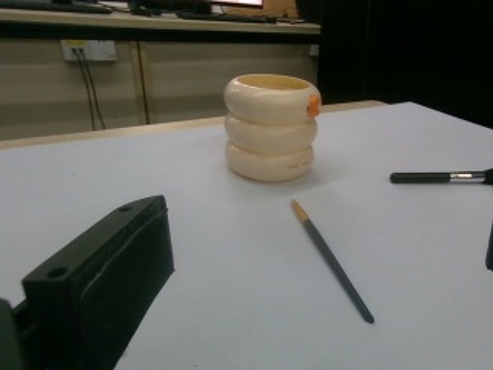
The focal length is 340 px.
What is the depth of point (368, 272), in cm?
25.4
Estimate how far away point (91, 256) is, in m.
0.06
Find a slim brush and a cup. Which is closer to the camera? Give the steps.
Slim brush: at (492, 176), depth ≈ 40.1 cm
Cup: at (271, 100), depth ≈ 31.8 cm
Depths: 31.8 < 40.1
Closer to the camera: cup
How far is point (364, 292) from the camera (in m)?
0.24
